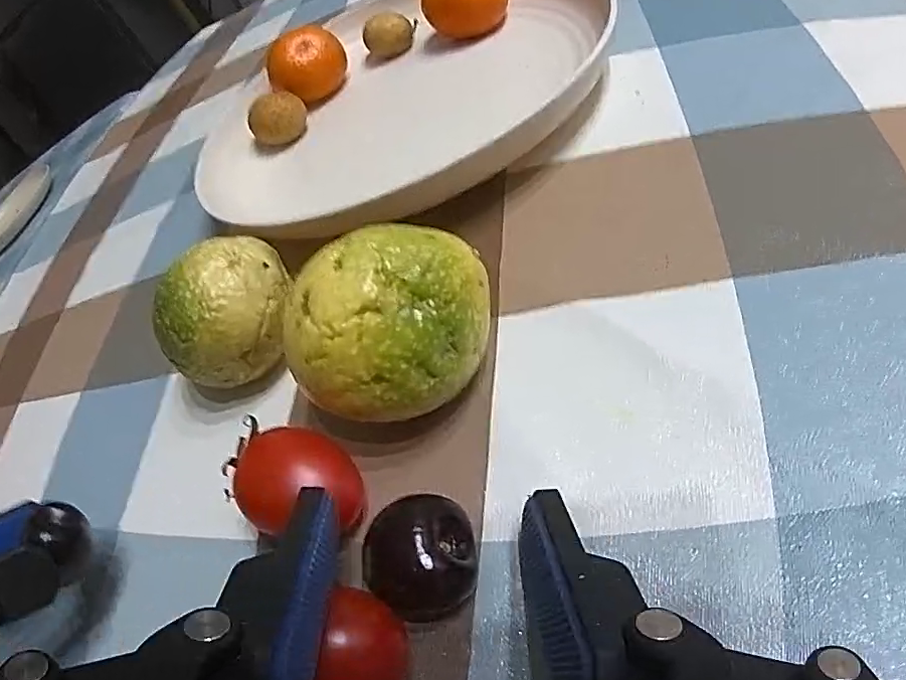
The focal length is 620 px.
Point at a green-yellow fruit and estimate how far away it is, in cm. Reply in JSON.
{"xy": [388, 319], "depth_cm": 13.4}
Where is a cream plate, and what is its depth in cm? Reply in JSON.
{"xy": [416, 128], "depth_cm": 24.9}
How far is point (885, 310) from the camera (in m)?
0.122
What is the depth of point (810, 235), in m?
0.143
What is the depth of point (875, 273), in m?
0.128
